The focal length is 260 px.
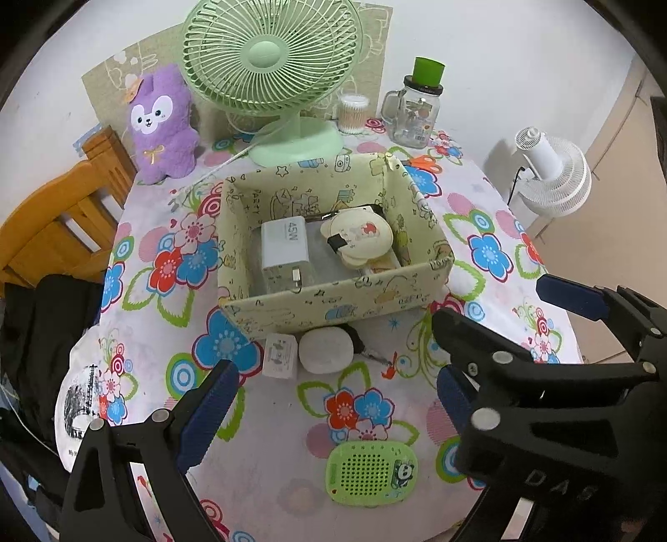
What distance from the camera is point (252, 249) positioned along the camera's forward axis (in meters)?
0.288

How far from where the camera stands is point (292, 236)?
0.790 feet

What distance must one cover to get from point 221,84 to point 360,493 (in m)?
0.471

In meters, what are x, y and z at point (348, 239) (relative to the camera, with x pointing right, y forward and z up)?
(0.014, 0.275, 0.056)

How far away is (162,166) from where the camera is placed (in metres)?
0.338

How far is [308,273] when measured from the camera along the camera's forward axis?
0.245 metres

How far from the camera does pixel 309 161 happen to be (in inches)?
9.71

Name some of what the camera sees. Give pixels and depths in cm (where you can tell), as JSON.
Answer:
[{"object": "green desk fan", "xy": [271, 63]}, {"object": "white fan", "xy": [554, 170]}, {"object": "wooden chair", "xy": [62, 217]}, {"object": "small white plug block", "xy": [280, 355], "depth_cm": 21.6}, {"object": "cream patterned box", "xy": [334, 299], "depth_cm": 19.9}]

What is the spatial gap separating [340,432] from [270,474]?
8.6cm

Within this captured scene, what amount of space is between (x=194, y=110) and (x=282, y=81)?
0.920ft

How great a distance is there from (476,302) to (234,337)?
0.296 meters

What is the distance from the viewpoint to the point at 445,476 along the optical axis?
20.4 cm

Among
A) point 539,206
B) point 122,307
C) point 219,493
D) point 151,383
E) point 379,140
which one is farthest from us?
point 539,206

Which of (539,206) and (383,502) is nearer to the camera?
(383,502)

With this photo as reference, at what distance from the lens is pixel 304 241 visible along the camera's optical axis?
0.239 metres

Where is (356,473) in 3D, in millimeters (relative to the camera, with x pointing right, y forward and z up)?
(20, 202, -177)

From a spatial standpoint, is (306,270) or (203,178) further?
(203,178)

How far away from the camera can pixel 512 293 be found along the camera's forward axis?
0.303 m
